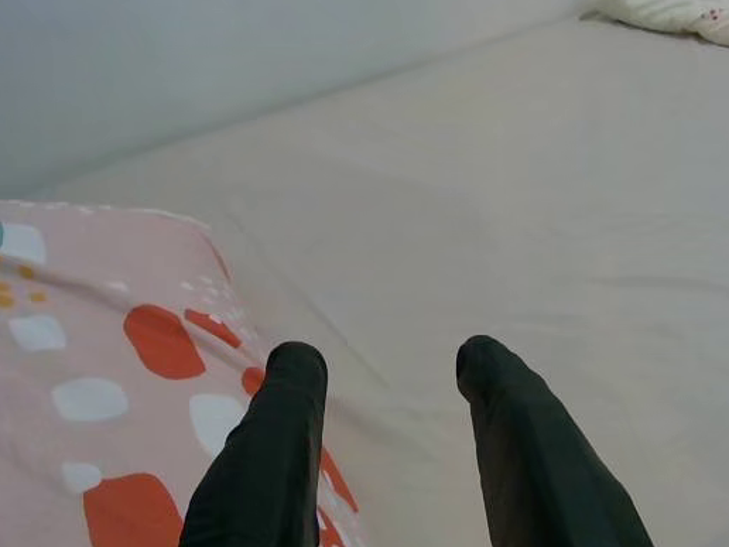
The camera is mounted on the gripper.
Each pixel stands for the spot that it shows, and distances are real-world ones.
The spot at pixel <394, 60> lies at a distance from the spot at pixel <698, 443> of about 77 centimetres.
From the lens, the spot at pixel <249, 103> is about 91 centimetres away.
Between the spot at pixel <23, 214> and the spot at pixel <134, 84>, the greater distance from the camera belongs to the spot at pixel <134, 84>.
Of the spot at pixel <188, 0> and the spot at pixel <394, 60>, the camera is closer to the spot at pixel <188, 0>.
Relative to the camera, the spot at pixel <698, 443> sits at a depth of 46 centimetres.
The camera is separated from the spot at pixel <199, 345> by 42 centimetres.
